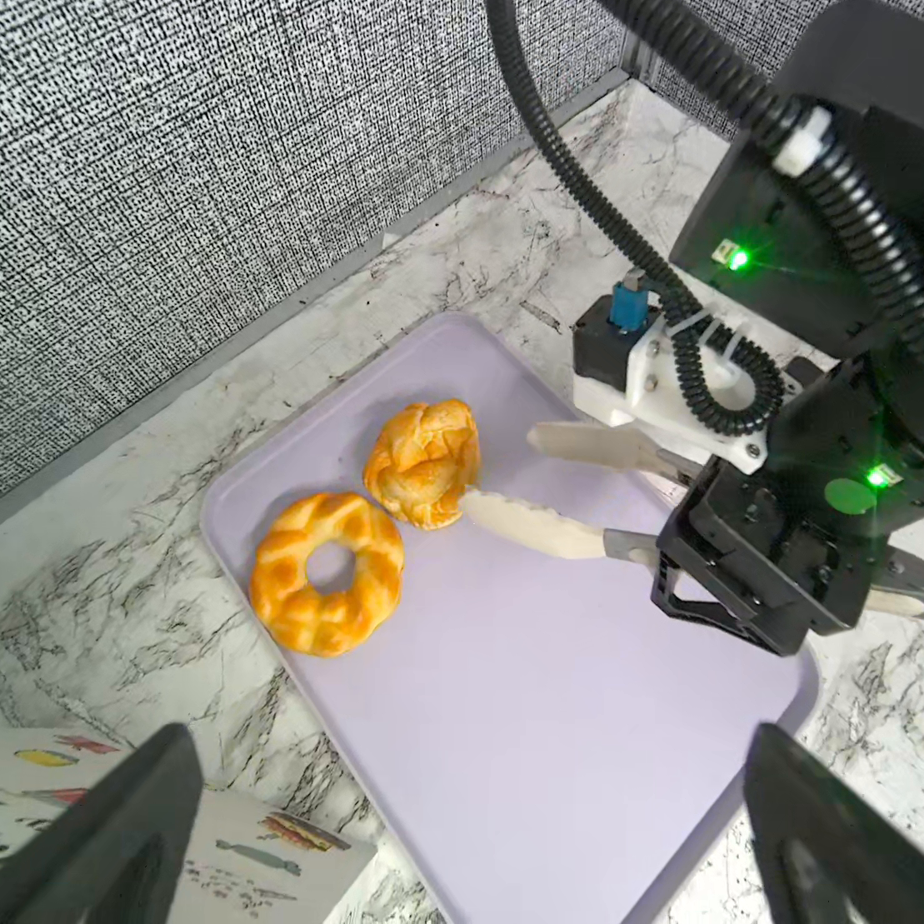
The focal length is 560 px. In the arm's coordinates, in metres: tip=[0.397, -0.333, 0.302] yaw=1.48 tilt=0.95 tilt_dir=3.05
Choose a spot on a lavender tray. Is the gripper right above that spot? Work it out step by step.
Lavender tray: at (551, 705)
Going straight down, the gripper lands at: (463, 752)
Offset right in the picture ≈ 0.058 m
Offset up in the picture ≈ 0.024 m
Picture right, in the arm's axes = (cos(yaw), sin(yaw)) = (cos(1.48), sin(1.48)) = (0.091, 0.996)
Picture up, in the arm's axes = (-sin(yaw), cos(yaw)) = (-0.996, 0.091)
Move = offset right × picture right + offset up × picture up = 0.058 × (0.091, 0.996) + 0.024 × (-0.996, 0.091) = (-0.019, 0.060) m
New position = tip + move = (0.397, -0.333) + (-0.019, 0.060) = (0.378, -0.273) m
Distance to move = √((-0.019)² + 0.060²) = 0.063 m
Lined up (within 0.02 m)? 0.063 ≥ 0.02, so no
